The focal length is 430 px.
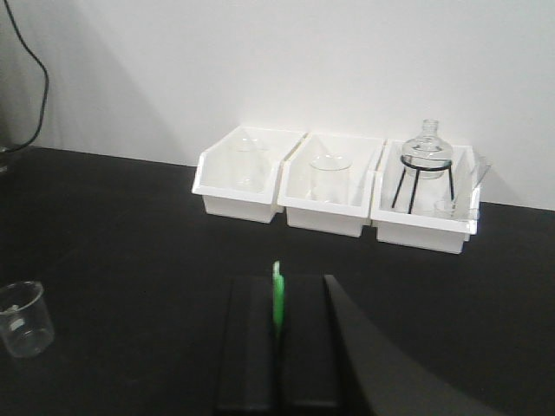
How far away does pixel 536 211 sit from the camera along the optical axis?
2.660 ft

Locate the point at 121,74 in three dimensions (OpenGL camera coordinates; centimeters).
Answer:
(-35.3, 27.3, -98.1)

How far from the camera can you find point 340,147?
2.888 ft

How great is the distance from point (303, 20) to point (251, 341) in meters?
0.801

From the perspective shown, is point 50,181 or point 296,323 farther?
point 50,181

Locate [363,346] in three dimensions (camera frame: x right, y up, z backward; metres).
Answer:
(0.017, -0.030, -0.085)

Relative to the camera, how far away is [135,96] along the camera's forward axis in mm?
995

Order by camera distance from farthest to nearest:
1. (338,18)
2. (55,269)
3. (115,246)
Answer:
(338,18) → (115,246) → (55,269)

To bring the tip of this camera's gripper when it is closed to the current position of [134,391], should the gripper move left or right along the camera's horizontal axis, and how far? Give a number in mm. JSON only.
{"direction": "left", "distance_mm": 151}

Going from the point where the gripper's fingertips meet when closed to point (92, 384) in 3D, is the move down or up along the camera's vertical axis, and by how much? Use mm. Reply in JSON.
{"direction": "down", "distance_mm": 176}

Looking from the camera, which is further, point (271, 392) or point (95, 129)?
point (95, 129)

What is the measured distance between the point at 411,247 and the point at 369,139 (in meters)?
0.257

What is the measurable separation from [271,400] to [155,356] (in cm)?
47.6

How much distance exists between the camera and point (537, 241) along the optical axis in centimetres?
71.5

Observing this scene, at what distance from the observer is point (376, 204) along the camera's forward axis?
678mm

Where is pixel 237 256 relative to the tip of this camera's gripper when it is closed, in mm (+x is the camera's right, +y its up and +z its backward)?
(-64, -68, -561)

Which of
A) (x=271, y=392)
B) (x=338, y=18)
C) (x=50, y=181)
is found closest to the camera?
(x=271, y=392)

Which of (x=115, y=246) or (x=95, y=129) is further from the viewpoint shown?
(x=95, y=129)

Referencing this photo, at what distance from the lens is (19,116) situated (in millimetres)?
1120

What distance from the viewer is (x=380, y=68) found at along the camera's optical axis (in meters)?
0.799

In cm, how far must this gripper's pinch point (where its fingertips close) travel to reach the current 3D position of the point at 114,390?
42.2

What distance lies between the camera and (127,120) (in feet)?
3.386

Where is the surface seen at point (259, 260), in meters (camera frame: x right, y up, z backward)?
(-0.027, -0.104, -0.671)

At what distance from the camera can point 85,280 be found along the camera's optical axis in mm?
633

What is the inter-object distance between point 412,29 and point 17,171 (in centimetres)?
90.5

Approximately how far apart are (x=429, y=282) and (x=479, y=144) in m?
0.328

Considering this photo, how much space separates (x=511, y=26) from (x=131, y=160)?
0.846 metres
